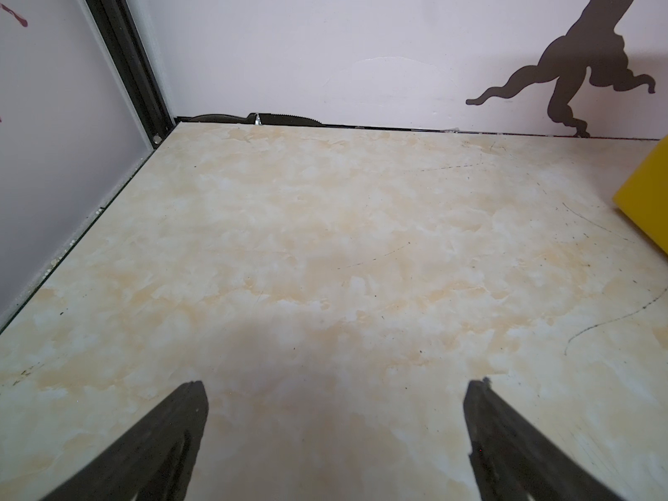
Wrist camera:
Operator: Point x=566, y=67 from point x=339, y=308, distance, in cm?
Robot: ~43.6 centimetres
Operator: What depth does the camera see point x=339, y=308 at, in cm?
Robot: ~20.8 centimetres
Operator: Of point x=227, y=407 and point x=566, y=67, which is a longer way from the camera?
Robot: point x=566, y=67
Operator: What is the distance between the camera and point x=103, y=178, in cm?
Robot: ~33.8 centimetres
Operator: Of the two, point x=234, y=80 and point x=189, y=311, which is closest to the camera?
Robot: point x=189, y=311
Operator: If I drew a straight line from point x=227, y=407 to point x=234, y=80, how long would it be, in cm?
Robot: ~39.5 centimetres
